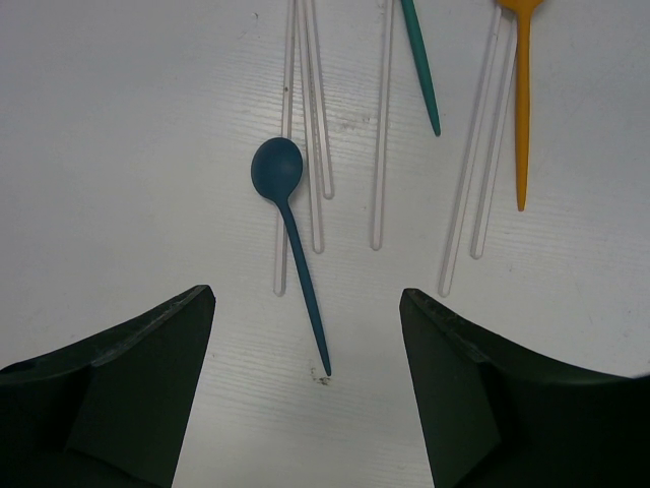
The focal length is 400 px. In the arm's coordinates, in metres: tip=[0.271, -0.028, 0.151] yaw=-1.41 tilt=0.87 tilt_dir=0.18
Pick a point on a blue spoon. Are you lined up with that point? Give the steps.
Blue spoon: at (276, 168)
Going straight down, the gripper lands at: (318, 271)
Error right in the picture ≈ -0.029 m
Error up in the picture ≈ 0.071 m
Picture right, in the arm's axes = (cos(yaw), sin(yaw)) = (cos(-1.41), sin(-1.41)) = (0.160, -0.987)
Picture up, in the arm's axes = (-sin(yaw), cos(yaw)) = (0.987, 0.160)
Move = error right × picture right + error up × picture up = -0.029 × (0.160, -0.987) + 0.071 × (0.987, 0.160) = (0.065, 0.040) m
Target = tip + move = (0.271, -0.028) + (0.065, 0.040) = (0.336, 0.012) m
Length of the move = √(0.065² + 0.040²) = 0.076 m
Lined up (within 0.02 m)? 0.076 ≥ 0.02, so no
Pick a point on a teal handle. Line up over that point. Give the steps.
Teal handle: at (289, 223)
Going straight down, the gripper lands at: (318, 271)
Error right in the picture ≈ -0.021 m
Error up in the picture ≈ 0.034 m
Picture right, in the arm's axes = (cos(yaw), sin(yaw)) = (cos(-1.41), sin(-1.41)) = (0.160, -0.987)
Picture up, in the arm's axes = (-sin(yaw), cos(yaw)) = (0.987, 0.160)
Move = error right × picture right + error up × picture up = -0.021 × (0.160, -0.987) + 0.034 × (0.987, 0.160) = (0.030, 0.026) m
Target = tip + move = (0.271, -0.028) + (0.030, 0.026) = (0.301, -0.002) m
Length of the move = √(0.030² + 0.026²) = 0.040 m
Already lined up (within 0.02 m)? 0.040 ≥ 0.02, so no
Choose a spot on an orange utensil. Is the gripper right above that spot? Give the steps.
Orange utensil: at (522, 144)
Going straight down, the gripper lands at: (318, 271)
Error right in the picture ≈ 0.140 m
Error up in the picture ≈ 0.089 m
Picture right, in the arm's axes = (cos(yaw), sin(yaw)) = (cos(-1.41), sin(-1.41)) = (0.160, -0.987)
Picture up, in the arm's axes = (-sin(yaw), cos(yaw)) = (0.987, 0.160)
Move = error right × picture right + error up × picture up = 0.140 × (0.160, -0.987) + 0.089 × (0.987, 0.160) = (0.110, -0.124) m
Target = tip + move = (0.271, -0.028) + (0.110, -0.124) = (0.381, -0.152) m
Length of the move = √(0.110² + (-0.124)²) = 0.166 m
Lined up (within 0.02 m)? 0.166 ≥ 0.02, so no
